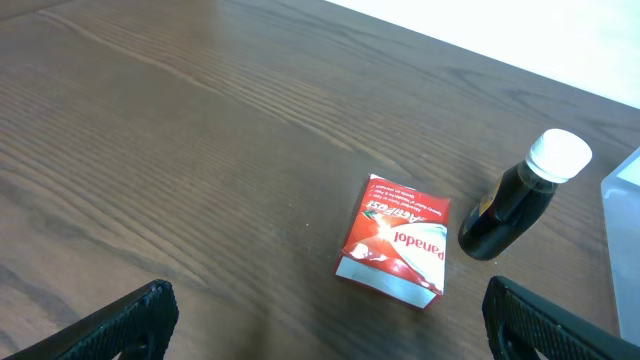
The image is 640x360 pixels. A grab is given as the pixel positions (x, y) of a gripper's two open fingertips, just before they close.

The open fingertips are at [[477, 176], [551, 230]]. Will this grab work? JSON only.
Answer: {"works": false, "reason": "misses"}

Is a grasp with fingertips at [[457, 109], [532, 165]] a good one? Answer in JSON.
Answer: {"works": false, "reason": "finger_hits_object"}

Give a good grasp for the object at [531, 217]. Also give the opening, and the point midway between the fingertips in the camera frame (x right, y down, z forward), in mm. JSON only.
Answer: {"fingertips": [[501, 156], [571, 204]], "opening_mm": 52, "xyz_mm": [143, -1, 218]}

